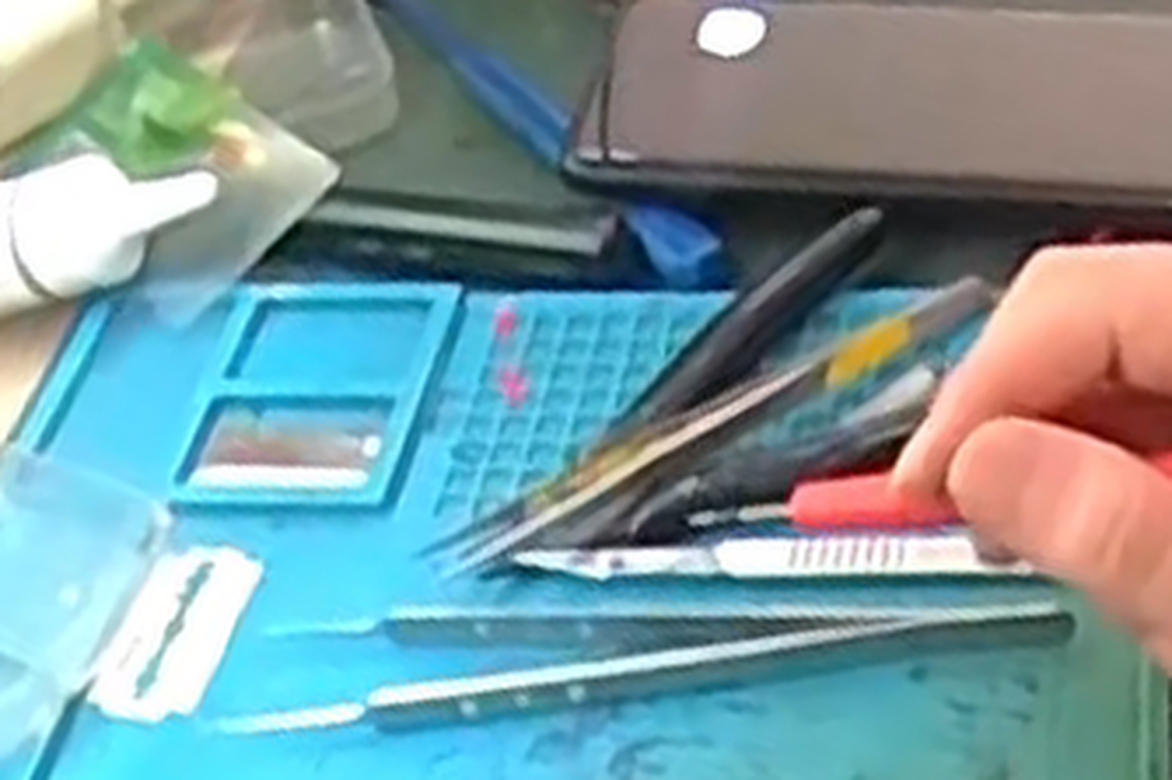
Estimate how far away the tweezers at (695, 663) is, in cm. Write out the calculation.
Edges: (223, 733), (1064, 608)
Actual size across the line of sight ≈ 15.8 cm
Size in the image = √((1064 - 223)² + (733 - 608)²) = 850 px
Focal length ≈ 2320 px
Distance from the camera = focal length · actual size / size in the image = 2320 · 15.8 / 850 = 43.1 cm
